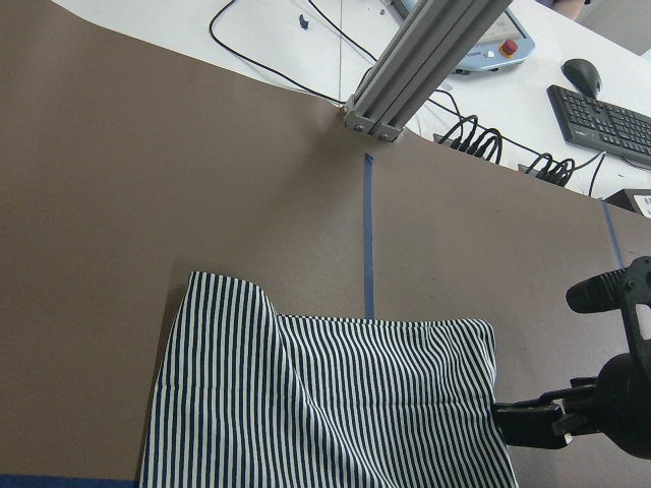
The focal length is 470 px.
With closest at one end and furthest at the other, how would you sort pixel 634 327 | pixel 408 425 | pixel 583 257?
pixel 634 327
pixel 408 425
pixel 583 257

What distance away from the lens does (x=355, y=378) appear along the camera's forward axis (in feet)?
1.35

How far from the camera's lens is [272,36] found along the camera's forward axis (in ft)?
2.38

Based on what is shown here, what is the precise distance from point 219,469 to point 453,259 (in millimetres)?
325

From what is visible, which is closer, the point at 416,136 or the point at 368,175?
the point at 368,175

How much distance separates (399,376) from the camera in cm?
42.6

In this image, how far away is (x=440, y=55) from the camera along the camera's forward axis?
0.46 m

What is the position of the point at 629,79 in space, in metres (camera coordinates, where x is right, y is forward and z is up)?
(0.802, 1.245, 0.442)

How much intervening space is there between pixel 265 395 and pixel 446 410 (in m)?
0.17

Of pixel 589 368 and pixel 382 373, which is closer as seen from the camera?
pixel 382 373

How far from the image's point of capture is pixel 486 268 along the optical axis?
546 mm

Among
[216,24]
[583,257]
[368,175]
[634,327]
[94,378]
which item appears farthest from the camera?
[216,24]

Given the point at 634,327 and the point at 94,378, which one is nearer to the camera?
the point at 94,378

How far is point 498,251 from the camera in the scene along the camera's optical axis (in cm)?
56.8

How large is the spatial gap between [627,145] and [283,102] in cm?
88.5

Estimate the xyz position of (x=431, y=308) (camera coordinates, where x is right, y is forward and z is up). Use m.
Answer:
(0.109, 0.488, -0.064)

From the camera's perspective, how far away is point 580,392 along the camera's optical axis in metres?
0.39

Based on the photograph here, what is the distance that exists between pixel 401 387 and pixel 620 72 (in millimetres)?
1237

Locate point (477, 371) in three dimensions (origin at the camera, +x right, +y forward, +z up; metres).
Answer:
(0.147, 0.460, -0.121)

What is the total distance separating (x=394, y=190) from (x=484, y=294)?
6.06 inches

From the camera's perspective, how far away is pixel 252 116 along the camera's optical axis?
497 mm

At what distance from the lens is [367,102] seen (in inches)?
20.17

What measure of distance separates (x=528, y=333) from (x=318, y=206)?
27.6 centimetres
